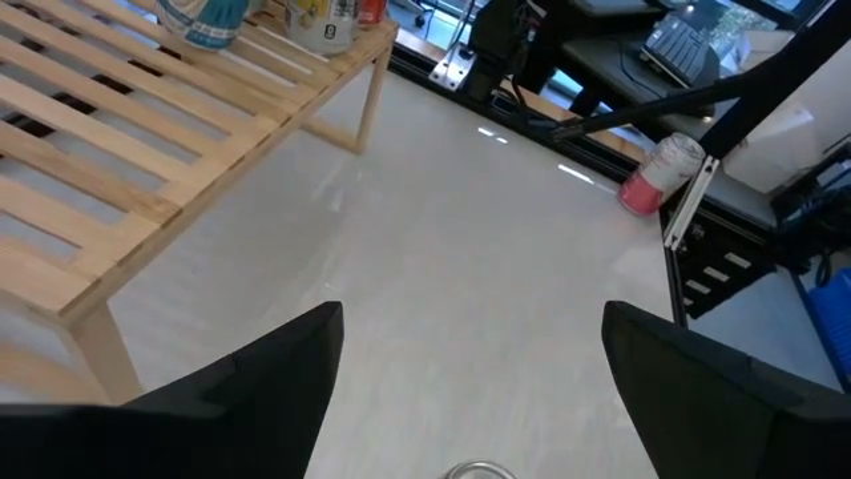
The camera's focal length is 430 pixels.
lateral gap to the wooden strip at column 57, row 115: 20.6 centimeters left
claw alignment to the can at column 321, row 19: 9.4 centimeters left, 10.5 centimeters up
the wooden strip at column 57, row 115 height off gripper centerline, wrist view: 4.3 centimeters up
